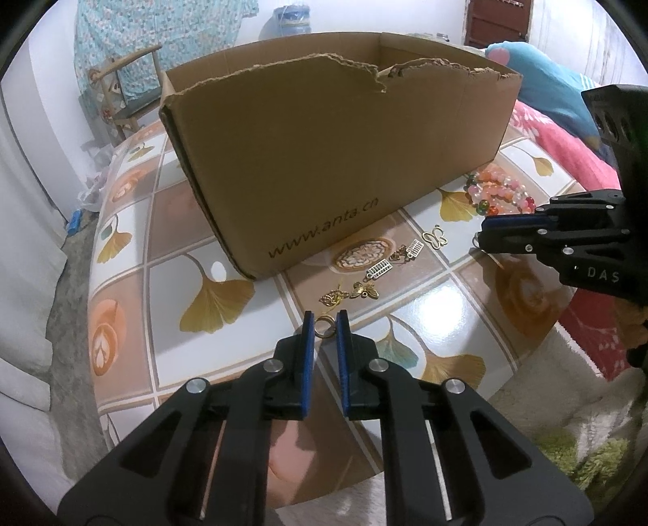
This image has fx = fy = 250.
distance from camera to the spot at pixel 339,463 (cm): 8.6
camera range to the spot at pixel 468,207 (cm): 17.8
more remote of the spot at pixel 360,438 and the spot at pixel 372,288: spot at pixel 372,288
the spot at pixel 372,49 camera depth (cm): 25.7
the spot at pixel 211,368 vs the spot at pixel 299,348 farther: spot at pixel 211,368
the spot at pixel 211,368 / the spot at pixel 468,207 distance (cm): 21.5
the spot at pixel 299,348 → the spot at pixel 372,49 length (cm): 37.9
